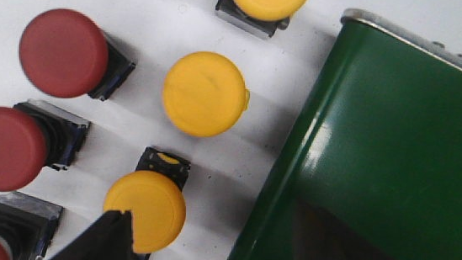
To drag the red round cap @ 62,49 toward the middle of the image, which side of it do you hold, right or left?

right

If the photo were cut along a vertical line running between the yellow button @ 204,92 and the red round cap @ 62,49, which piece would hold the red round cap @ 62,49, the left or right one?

left

